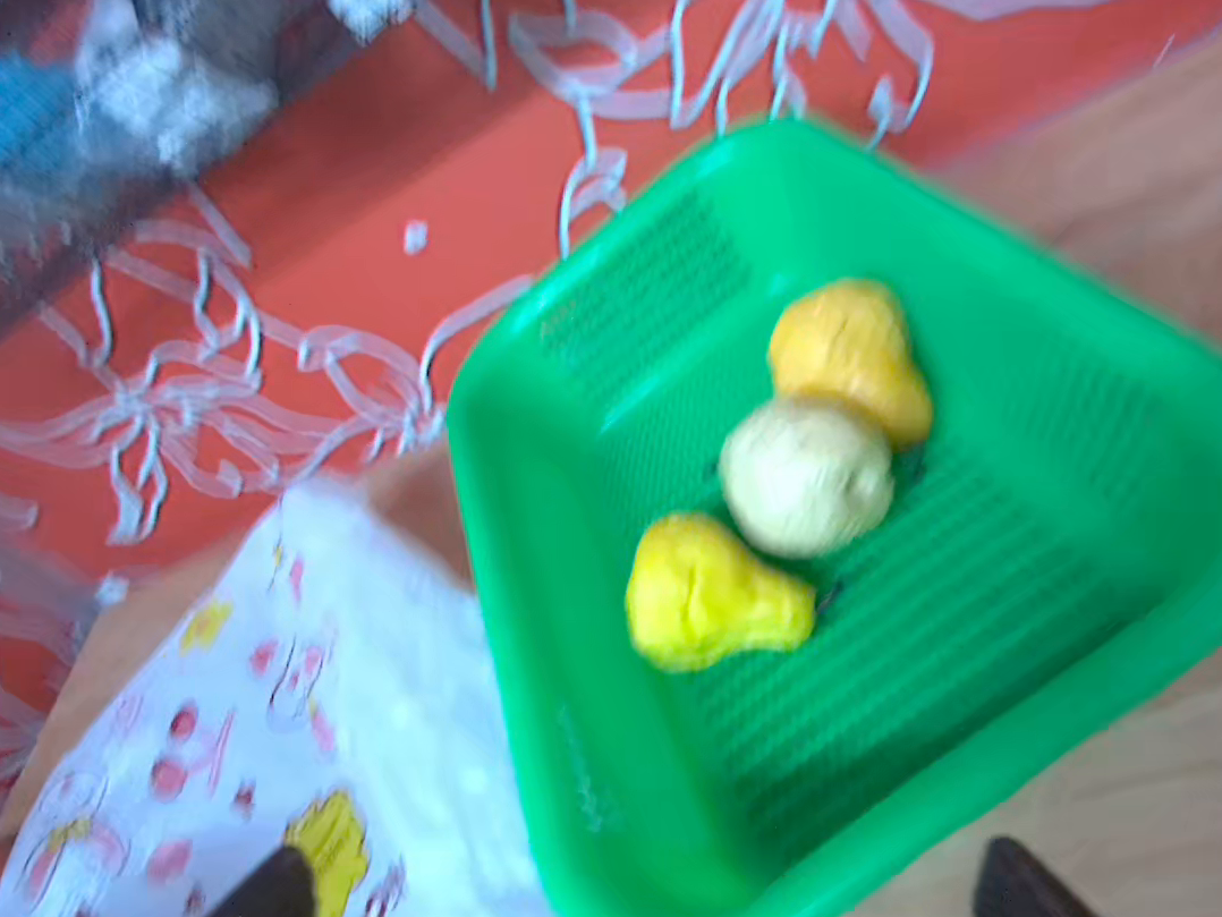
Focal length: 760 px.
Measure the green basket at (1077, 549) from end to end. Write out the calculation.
Real size ~ 26.6 cm
Edge pixels: (506, 715), (1112, 292)
Size in the image = sqrt((1112 - 506)**2 + (715 - 292)**2) = 739 px
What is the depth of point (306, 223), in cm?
56.7
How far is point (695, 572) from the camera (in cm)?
33.2
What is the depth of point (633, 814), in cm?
29.6
